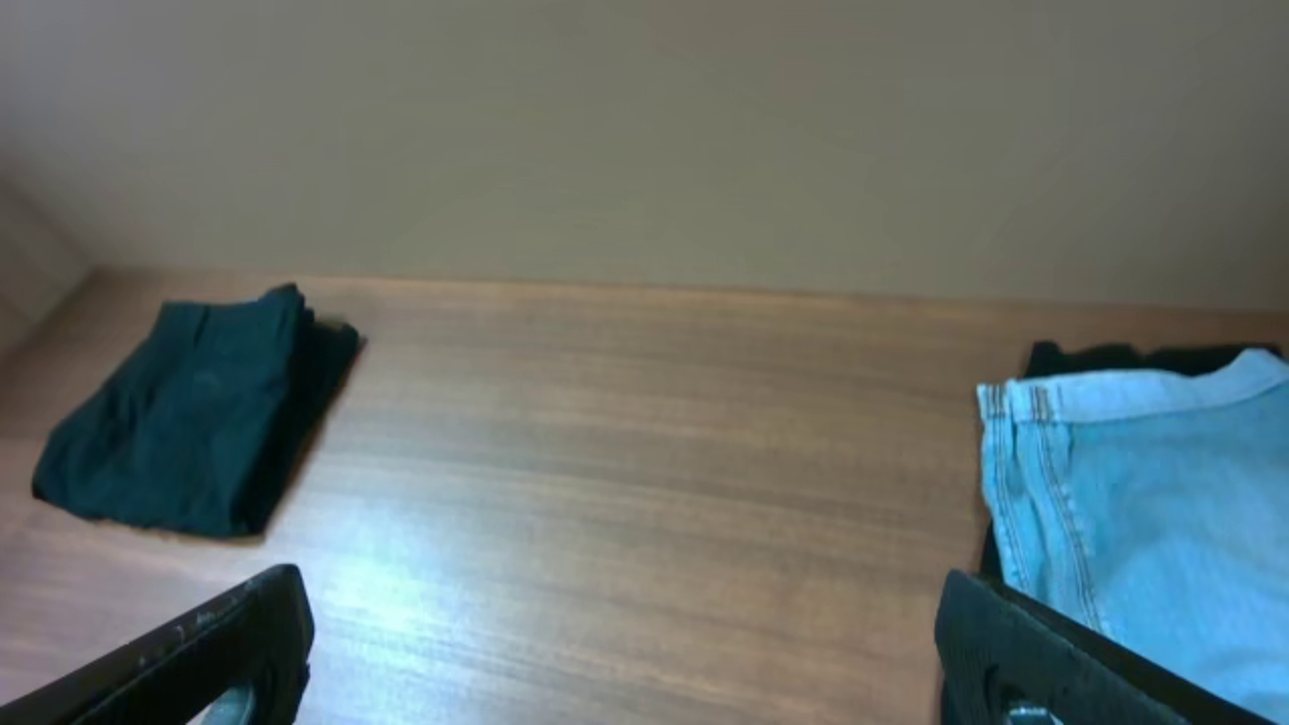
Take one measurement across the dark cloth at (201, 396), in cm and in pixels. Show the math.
Actual size ≈ 24.4 cm
Opposite edges: (135, 523), (251, 302)
Size in the image = √((251 - 135)² + (523 - 302)²) = 250 px
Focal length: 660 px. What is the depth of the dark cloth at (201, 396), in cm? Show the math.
Distance = focal length · actual size / size in the image = 660 · 24.4 / 250 = 64.4 cm
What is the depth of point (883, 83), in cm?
46.1
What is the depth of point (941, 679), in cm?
42.6
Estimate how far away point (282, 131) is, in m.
0.63
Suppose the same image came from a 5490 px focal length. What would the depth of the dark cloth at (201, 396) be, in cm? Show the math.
Distance = focal length · actual size / size in the image = 5490 · 24.4 / 250 = 535.8 cm
